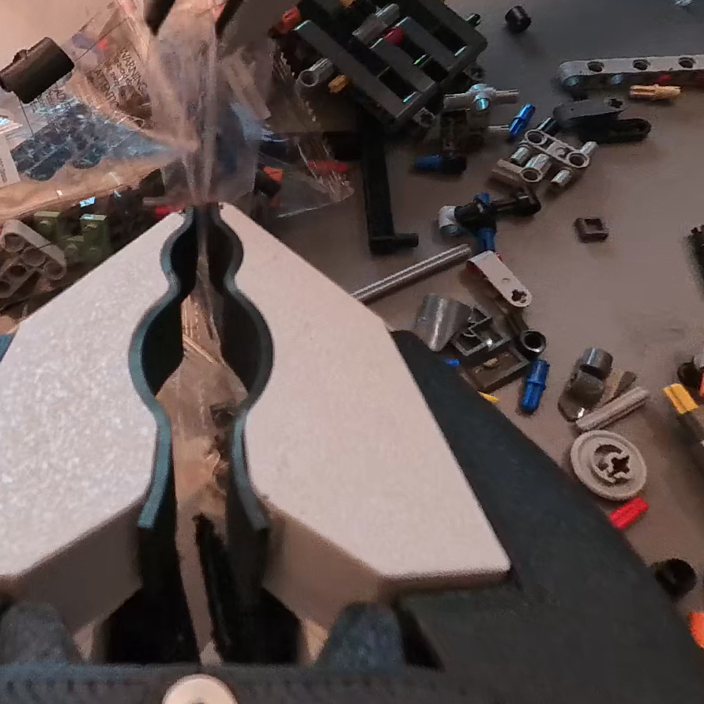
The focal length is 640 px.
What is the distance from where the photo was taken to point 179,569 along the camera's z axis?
0.577 feet

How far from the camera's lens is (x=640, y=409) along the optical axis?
0.704 feet

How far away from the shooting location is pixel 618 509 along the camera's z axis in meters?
0.197

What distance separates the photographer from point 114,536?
2.61 inches

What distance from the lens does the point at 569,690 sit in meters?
0.064

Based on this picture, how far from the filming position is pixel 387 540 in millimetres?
72

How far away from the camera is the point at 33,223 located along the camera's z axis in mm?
181

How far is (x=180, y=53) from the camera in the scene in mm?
168
